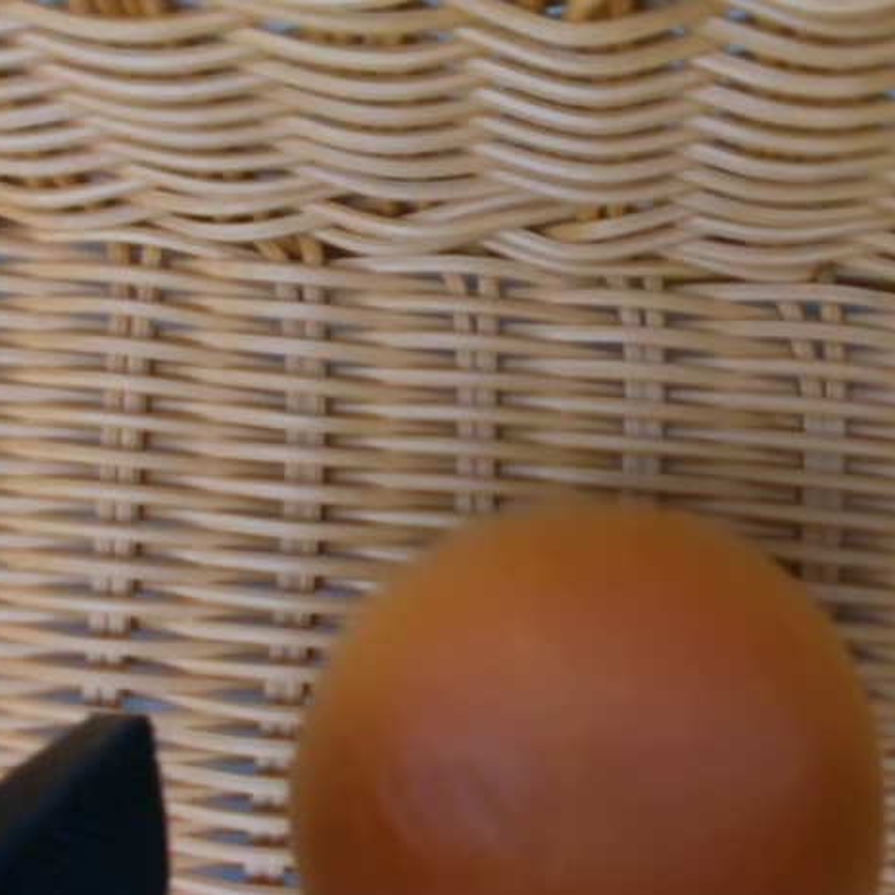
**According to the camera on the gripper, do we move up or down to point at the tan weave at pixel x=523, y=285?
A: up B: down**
A

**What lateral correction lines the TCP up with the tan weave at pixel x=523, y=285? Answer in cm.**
Left by 0.9 centimetres

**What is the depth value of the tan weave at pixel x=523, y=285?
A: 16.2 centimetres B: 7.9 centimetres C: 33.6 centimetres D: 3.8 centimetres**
A

